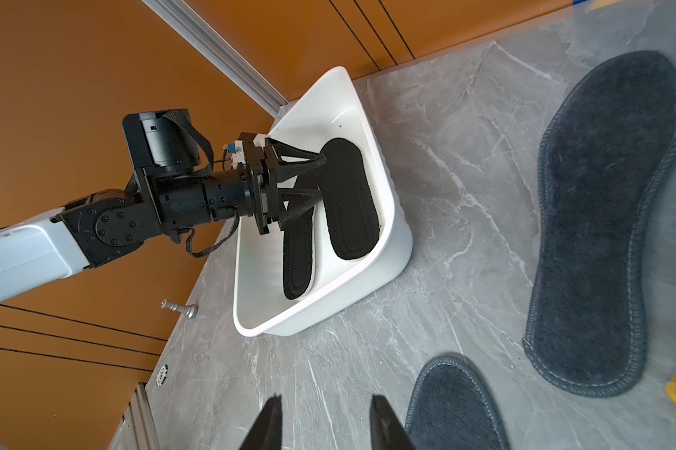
**Question:** From the tips of the fingers, how far forward along the approach axis is the dark grey felt insole at 616,133?
**Answer:** Roughly 18.7 cm.

**Question:** For alignment with the dark grey felt insole at 616,133, is a rightward move of the end effector required?
**Answer:** Yes.

